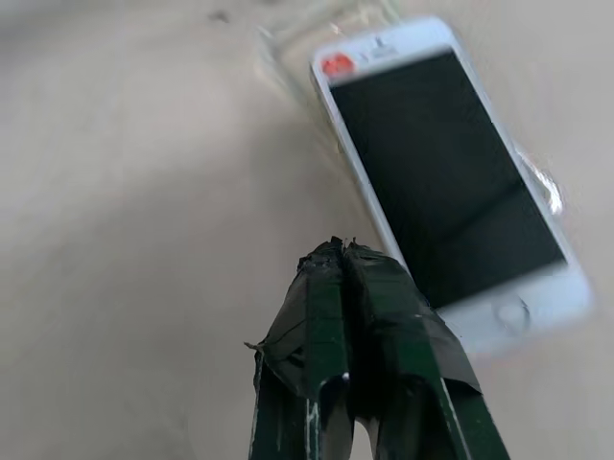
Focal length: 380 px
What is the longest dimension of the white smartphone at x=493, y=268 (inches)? 4.6
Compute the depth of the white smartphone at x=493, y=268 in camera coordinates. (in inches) 4.6
